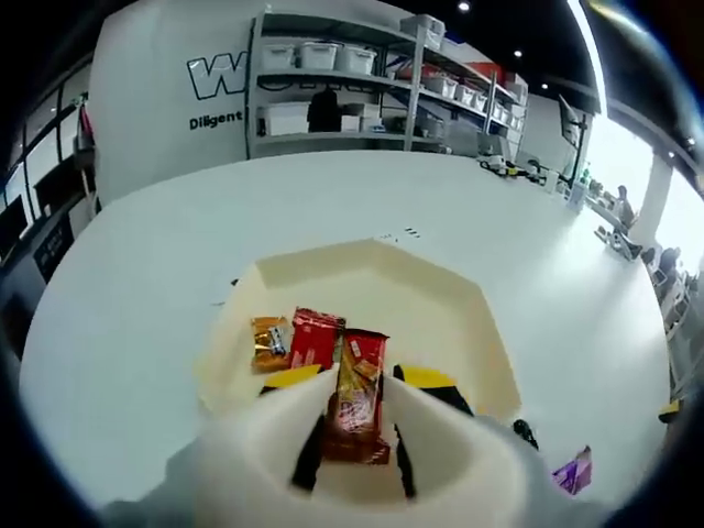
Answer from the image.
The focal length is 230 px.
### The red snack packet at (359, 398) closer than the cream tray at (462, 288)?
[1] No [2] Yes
[2]

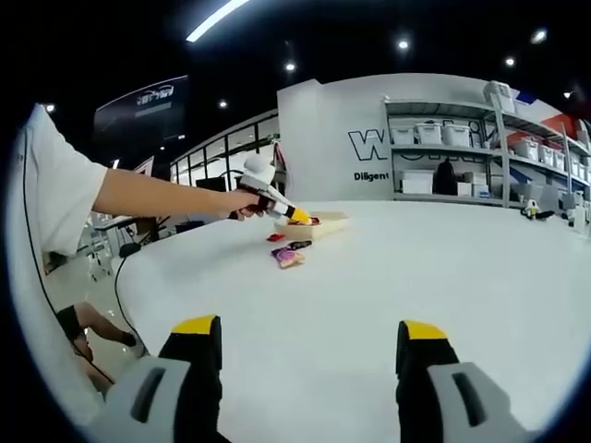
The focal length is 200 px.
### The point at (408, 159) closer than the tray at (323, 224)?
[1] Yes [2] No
[2]

